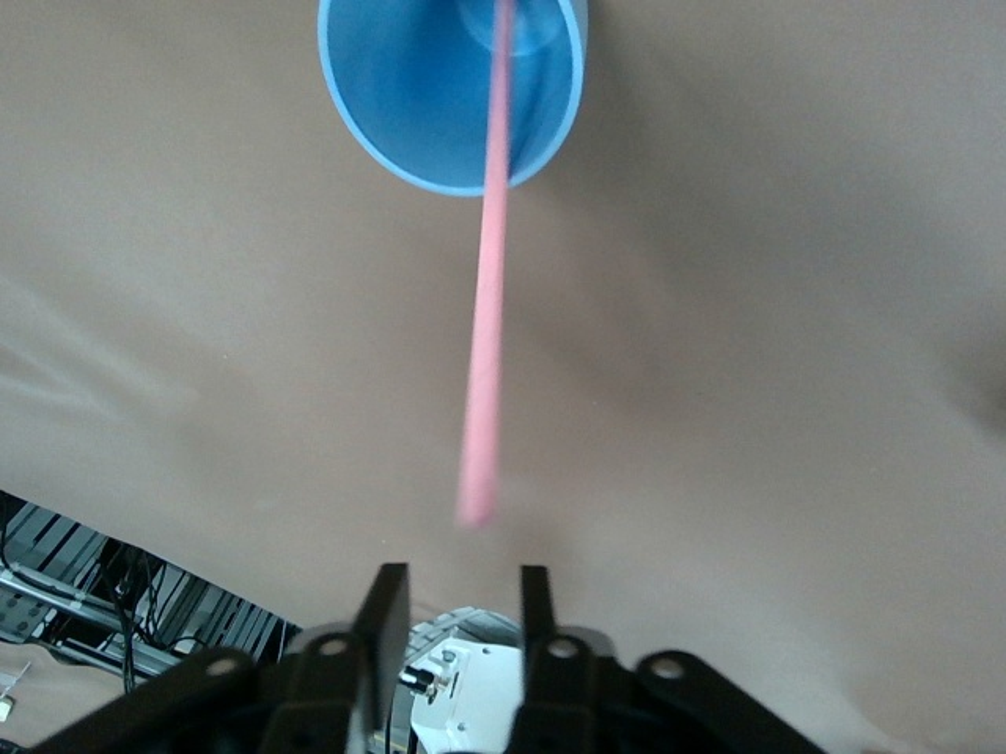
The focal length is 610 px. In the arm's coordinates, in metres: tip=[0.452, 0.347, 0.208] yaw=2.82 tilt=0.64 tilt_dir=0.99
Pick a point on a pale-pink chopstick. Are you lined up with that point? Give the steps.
Pale-pink chopstick: at (480, 446)
Where the gripper would land if it went straight down: (555, 226)
Offset right in the picture ≈ -0.002 m
Offset up in the picture ≈ 0.025 m, after correcting for the viewing angle (in raw pixels, the point is below the landing spot)
Picture right, in the arm's axes = (cos(yaw), sin(yaw)) = (cos(2.82), sin(2.82)) = (-0.949, 0.316)
Picture up, in the arm's axes = (-sin(yaw), cos(yaw)) = (-0.316, -0.949)
Move = offset right × picture right + offset up × picture up = -0.002 × (-0.949, 0.316) + 0.025 × (-0.316, -0.949) = (-0.006, -0.024) m
Goal = tip + move = (0.452, 0.347) + (-0.006, -0.024) = (0.446, 0.323) m
Length of the move = √((-0.006)² + (-0.024)²) = 0.025 m
Lined up (within 0.02 m)? 0.025 ≥ 0.02, so no
